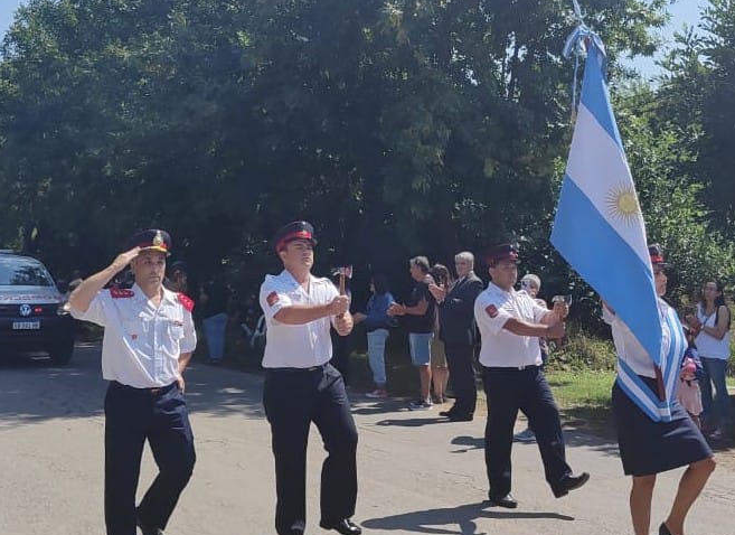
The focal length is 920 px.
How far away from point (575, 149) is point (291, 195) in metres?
11.7

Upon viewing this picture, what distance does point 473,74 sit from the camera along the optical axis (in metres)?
14.7

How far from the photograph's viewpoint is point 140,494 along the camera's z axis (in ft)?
23.1

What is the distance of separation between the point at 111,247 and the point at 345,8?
42.9ft

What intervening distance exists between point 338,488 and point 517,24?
414 inches

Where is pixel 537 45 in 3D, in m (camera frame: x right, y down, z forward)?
(2.76, -3.60, 14.94)

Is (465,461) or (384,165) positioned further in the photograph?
(384,165)

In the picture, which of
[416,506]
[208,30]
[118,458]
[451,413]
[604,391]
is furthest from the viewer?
[208,30]

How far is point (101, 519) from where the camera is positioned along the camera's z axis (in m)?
6.34

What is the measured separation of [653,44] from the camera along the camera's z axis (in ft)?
53.5

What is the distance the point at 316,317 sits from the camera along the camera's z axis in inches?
209

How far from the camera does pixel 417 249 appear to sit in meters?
15.6

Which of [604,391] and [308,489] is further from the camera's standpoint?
[604,391]

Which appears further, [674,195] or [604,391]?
[674,195]

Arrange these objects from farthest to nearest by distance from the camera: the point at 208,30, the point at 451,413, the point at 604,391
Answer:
the point at 208,30
the point at 604,391
the point at 451,413

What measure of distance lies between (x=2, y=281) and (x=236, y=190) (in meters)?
4.36

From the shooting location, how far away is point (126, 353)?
501 centimetres

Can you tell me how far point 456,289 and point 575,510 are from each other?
4.64m

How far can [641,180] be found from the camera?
18.9m

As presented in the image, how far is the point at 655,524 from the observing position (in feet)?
20.8

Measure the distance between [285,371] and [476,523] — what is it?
1846mm

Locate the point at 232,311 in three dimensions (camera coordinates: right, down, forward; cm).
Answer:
(-297, 97, 2023)

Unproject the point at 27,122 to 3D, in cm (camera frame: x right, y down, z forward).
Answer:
(-857, -365, 2330)
